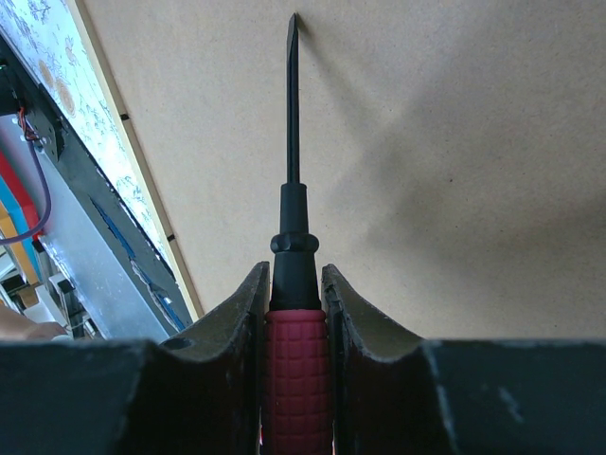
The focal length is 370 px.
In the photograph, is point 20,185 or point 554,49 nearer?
point 554,49

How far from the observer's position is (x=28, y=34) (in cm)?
36.5

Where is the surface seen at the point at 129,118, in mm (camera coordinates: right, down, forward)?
(-125, -81, 268)

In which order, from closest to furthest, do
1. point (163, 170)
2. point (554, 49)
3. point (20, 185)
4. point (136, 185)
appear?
point (554, 49)
point (163, 170)
point (136, 185)
point (20, 185)

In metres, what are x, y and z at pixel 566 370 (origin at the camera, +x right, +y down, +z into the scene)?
(0.024, 0.013, 0.033)

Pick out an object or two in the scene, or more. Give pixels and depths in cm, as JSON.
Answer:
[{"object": "red-handled screwdriver", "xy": [295, 371], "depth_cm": 10.2}]

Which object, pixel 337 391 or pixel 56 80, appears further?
pixel 56 80

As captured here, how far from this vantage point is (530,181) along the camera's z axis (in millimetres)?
109

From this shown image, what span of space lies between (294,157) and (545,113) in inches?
2.90

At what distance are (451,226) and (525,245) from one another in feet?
0.08

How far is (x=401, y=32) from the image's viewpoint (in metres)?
0.12

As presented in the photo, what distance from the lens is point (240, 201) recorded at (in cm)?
21.8

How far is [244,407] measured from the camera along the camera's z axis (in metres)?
0.07

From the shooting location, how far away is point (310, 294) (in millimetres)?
113

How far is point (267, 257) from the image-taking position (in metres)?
0.22

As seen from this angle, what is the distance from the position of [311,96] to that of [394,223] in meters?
0.06

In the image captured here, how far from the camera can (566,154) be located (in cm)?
10.0

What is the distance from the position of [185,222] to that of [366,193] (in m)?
0.17
